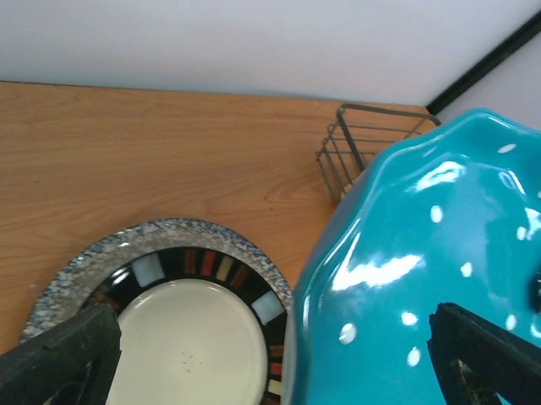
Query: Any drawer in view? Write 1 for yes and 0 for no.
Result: 0
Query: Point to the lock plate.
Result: Can't see any lock plate
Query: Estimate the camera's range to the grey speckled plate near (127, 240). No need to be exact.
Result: 14 in
